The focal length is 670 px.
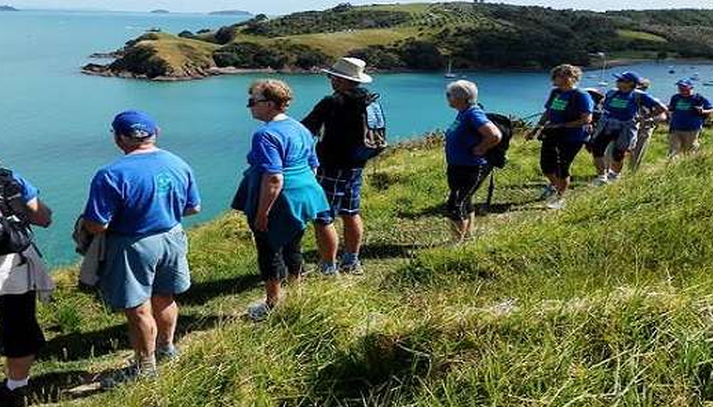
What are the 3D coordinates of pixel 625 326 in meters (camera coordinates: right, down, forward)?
(1.30, 0.59, 3.23)

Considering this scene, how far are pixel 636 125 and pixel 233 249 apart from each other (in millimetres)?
6653

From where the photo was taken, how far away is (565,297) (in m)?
3.81

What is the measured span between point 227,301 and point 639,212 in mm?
4091

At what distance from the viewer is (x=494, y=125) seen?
696 centimetres

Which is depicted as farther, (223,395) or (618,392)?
(223,395)

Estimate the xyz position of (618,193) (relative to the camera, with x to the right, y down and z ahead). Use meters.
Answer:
(2.74, -0.11, 6.95)

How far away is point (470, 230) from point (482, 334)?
13.8ft

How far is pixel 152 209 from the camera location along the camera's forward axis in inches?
180

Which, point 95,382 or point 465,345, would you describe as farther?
point 95,382

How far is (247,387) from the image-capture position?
3606mm

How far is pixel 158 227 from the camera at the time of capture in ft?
15.3

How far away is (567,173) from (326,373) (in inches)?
277

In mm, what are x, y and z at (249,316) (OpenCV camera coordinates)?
(-907, 965, 5740)

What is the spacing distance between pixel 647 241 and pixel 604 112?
5812 millimetres

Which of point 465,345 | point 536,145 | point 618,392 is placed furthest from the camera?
point 536,145

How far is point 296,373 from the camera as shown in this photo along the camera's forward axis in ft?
12.3

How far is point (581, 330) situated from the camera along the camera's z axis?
10.8ft

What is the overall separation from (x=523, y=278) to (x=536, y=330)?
1.52m

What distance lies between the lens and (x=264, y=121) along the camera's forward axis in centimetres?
551

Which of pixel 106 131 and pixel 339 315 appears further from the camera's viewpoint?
pixel 106 131

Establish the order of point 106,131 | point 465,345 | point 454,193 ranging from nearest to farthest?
point 465,345, point 454,193, point 106,131

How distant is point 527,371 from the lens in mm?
3172
